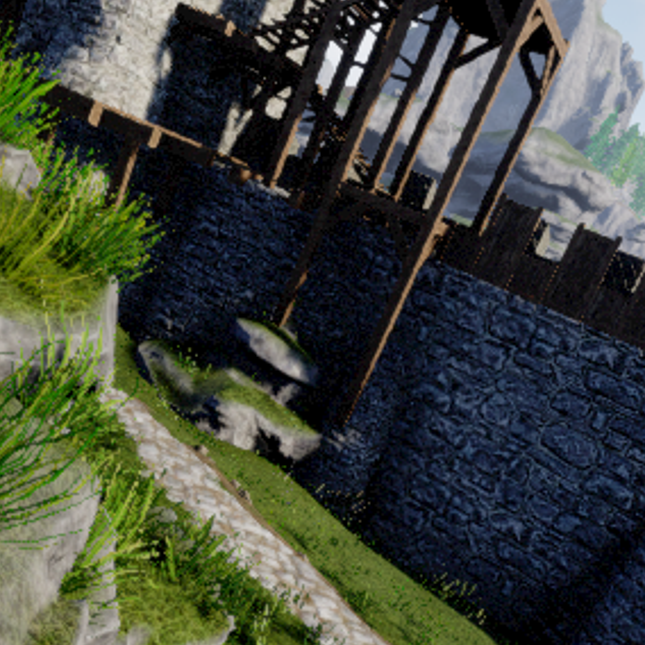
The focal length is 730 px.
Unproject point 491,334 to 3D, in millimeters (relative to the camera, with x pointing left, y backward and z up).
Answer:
(-4421, -19316, -401)

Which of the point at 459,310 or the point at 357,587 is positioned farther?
the point at 459,310

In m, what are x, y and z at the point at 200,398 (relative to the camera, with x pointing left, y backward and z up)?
(3.27, -19.22, -2.09)

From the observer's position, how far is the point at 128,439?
45.4 feet

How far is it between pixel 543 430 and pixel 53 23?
59.3 feet

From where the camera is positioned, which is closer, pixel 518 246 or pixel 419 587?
pixel 419 587

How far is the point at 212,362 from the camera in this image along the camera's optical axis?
20563mm

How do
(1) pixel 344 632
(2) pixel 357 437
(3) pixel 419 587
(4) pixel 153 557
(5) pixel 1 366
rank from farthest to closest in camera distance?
1. (2) pixel 357 437
2. (3) pixel 419 587
3. (1) pixel 344 632
4. (4) pixel 153 557
5. (5) pixel 1 366

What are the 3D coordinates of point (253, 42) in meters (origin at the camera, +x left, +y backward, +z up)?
(2.07, -21.94, 8.15)

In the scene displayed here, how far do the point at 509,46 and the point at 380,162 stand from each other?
4.98 m

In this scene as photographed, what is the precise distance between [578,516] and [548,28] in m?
12.5

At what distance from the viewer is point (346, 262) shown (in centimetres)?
2109

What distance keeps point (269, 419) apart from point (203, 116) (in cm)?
1120

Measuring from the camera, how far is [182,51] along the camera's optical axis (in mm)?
23007

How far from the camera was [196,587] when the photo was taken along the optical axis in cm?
615

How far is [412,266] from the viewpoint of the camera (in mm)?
19048

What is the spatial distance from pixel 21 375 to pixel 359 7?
64.1 ft

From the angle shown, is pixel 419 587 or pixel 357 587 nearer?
pixel 357 587

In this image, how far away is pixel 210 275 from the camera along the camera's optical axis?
2149cm

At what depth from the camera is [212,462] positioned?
50.7ft

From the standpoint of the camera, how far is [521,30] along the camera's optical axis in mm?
18098

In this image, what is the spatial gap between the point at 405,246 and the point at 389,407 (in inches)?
173

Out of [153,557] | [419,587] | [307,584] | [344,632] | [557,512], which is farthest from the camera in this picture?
[557,512]
